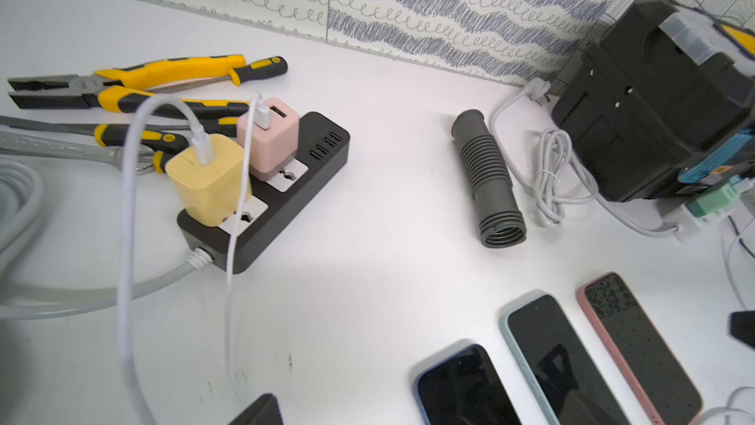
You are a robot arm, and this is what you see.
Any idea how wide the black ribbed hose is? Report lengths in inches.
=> 1.7in
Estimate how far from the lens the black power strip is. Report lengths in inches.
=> 11.4in
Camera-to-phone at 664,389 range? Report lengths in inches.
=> 11.8in
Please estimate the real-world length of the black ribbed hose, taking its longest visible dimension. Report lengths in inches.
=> 6.5in
